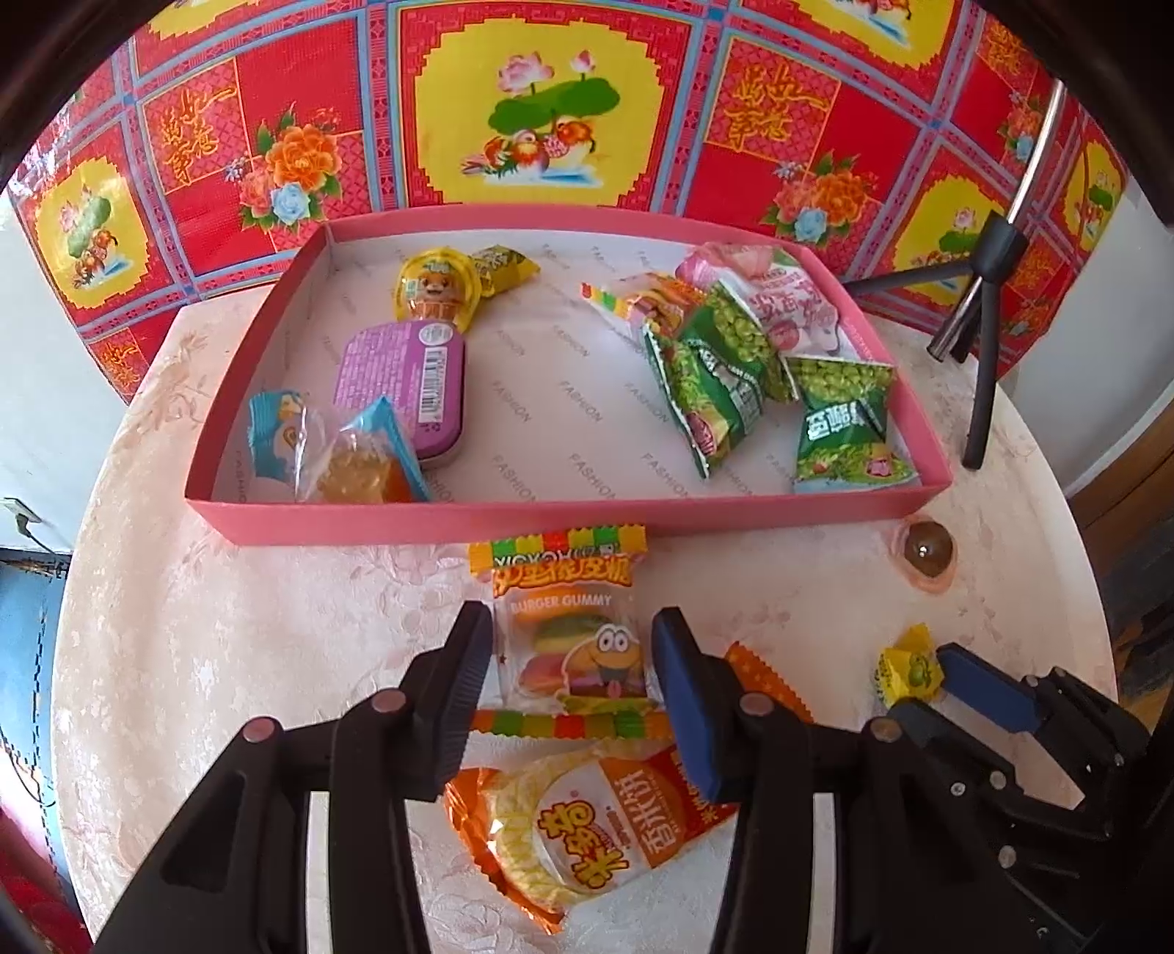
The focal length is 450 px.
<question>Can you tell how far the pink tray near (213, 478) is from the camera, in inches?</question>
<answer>4.5 in</answer>
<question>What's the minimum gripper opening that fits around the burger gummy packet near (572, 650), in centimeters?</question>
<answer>3.5 cm</answer>
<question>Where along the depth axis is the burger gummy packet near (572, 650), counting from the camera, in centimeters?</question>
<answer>10.3 cm</answer>
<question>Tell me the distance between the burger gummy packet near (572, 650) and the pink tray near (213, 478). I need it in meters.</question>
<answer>0.126 m</answer>
